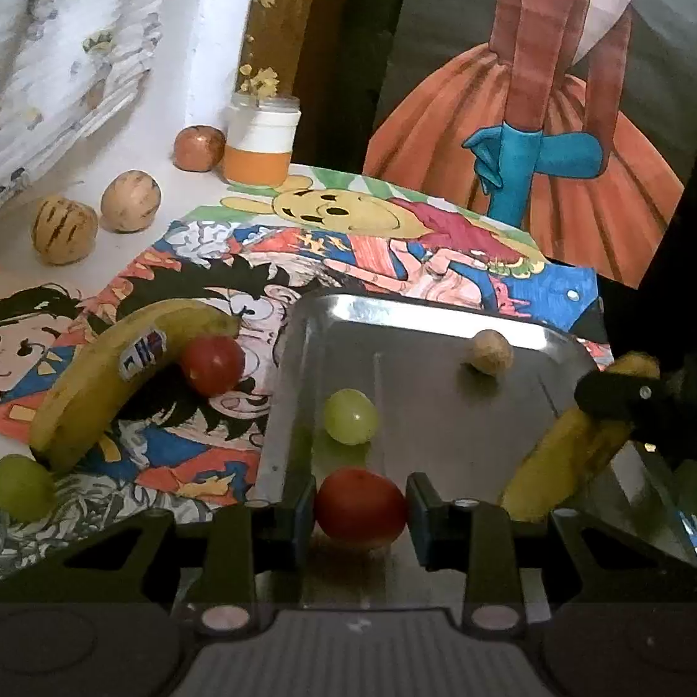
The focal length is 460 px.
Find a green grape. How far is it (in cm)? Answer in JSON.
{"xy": [350, 414], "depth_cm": 20.2}
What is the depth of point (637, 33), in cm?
51.6
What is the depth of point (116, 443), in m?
0.178
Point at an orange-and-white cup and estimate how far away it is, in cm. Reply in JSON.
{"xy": [261, 129], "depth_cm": 44.1}
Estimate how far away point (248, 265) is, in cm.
33.4
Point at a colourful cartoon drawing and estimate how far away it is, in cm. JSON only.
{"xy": [502, 123], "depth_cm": 67.2}
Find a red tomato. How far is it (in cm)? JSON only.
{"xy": [213, 361], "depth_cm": 20.5}
